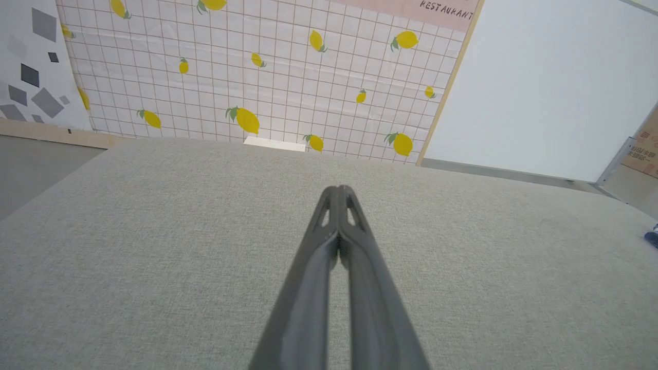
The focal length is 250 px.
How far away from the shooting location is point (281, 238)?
250mm

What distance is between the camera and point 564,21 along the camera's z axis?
0.852 metres

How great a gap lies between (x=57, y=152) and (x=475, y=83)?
5.046ft

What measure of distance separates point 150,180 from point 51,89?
0.849 m

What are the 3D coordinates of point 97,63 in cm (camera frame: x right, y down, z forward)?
(-68.5, -33.6, 73.0)

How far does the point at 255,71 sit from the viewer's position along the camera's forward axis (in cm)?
76.5

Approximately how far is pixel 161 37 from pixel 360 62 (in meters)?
0.577

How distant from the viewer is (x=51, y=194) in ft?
0.845

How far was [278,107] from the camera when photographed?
2.712ft

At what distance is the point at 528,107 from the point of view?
3.362 ft

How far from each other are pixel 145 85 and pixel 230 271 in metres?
0.821

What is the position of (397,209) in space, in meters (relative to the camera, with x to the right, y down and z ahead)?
(0.090, 0.043, 0.326)

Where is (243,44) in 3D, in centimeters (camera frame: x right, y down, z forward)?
(-24.0, -37.9, 72.4)

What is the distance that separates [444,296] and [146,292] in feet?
0.806

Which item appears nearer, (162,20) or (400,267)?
(400,267)

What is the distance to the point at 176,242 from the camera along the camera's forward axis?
22.9cm

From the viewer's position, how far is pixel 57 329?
156 mm

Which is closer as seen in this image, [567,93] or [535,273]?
[535,273]

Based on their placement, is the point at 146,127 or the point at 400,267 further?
the point at 146,127

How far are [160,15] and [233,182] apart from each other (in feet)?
2.181

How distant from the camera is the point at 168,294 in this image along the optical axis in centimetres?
18.9

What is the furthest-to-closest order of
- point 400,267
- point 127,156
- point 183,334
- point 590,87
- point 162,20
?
point 590,87, point 162,20, point 127,156, point 400,267, point 183,334

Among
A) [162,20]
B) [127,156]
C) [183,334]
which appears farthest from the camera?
[162,20]
